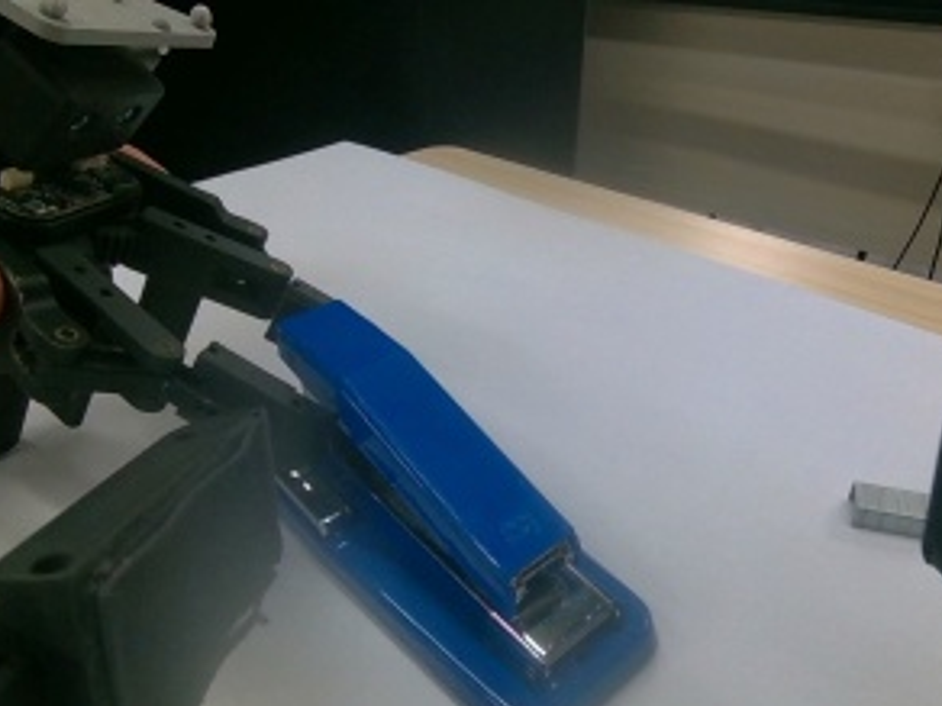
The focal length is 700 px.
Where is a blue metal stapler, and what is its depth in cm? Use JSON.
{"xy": [420, 514], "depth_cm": 18.0}
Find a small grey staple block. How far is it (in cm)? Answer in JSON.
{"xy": [888, 507], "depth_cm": 21.2}
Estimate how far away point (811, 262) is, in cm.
42.4
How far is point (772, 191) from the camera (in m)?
1.448
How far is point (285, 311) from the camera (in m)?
0.241
